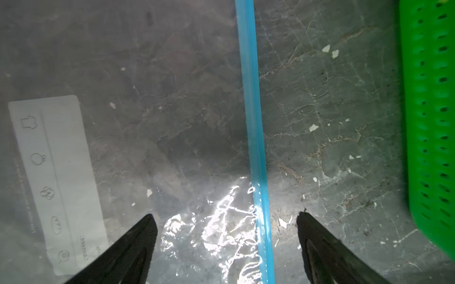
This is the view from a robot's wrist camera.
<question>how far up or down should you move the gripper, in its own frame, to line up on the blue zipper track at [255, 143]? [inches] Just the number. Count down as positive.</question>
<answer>-1.2</answer>
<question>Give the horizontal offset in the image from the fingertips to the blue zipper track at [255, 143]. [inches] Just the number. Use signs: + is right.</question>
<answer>+0.8</answer>
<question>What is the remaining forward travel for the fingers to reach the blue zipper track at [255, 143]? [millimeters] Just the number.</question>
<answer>42</answer>
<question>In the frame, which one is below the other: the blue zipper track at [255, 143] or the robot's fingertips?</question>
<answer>the robot's fingertips</answer>
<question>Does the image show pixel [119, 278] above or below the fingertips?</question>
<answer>below</answer>
